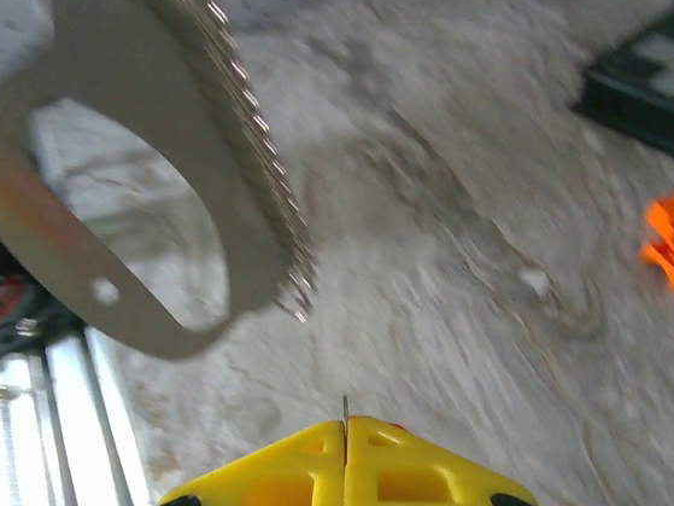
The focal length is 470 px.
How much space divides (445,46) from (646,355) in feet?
1.392

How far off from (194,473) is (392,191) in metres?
0.270

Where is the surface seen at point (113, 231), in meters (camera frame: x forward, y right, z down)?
(0.429, -0.203, -0.020)

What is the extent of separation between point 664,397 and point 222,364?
283 mm

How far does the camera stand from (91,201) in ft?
1.507

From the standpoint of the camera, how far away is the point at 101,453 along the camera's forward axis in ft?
0.972

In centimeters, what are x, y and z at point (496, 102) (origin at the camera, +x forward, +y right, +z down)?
(48.9, 16.5, -15.6)

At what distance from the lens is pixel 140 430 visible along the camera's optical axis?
30.3cm

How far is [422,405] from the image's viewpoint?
0.293 m

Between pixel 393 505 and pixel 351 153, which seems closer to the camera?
pixel 393 505

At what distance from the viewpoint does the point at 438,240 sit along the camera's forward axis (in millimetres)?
378

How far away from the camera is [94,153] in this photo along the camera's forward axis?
1.668 feet

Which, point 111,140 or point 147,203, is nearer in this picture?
point 147,203

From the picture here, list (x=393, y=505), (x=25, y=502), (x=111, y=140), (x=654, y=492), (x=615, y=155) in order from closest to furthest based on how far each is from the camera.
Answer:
1. (x=393, y=505)
2. (x=654, y=492)
3. (x=25, y=502)
4. (x=615, y=155)
5. (x=111, y=140)

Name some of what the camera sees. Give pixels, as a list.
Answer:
- keyring (258, 205)

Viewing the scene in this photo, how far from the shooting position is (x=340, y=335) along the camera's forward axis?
33.3 centimetres

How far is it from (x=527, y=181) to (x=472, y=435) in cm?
23.1

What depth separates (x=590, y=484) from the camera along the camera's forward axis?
0.253m
